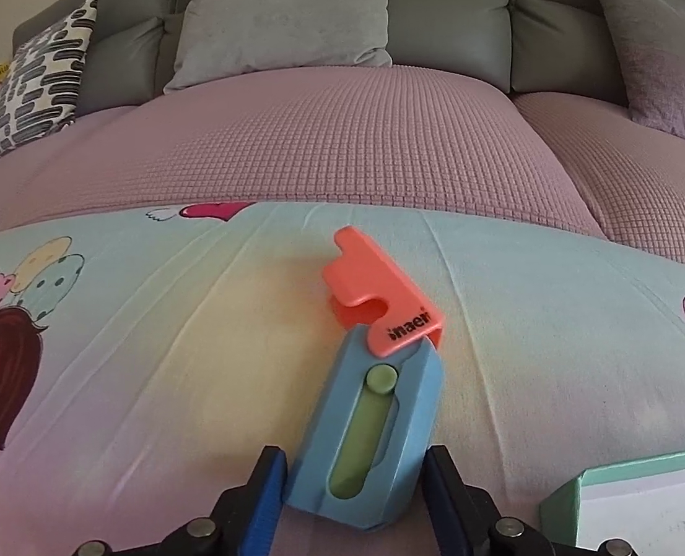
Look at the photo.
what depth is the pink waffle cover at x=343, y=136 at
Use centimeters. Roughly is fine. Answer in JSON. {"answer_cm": 33}
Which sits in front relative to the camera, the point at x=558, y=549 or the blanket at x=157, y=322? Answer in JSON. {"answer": "point at x=558, y=549"}
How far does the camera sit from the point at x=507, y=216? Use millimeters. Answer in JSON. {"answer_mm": 252}
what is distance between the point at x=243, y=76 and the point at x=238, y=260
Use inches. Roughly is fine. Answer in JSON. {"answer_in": 20}
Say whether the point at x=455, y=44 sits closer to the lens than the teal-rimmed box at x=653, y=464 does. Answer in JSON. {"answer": false}
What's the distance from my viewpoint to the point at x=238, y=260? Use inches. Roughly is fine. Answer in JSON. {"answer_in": 8}
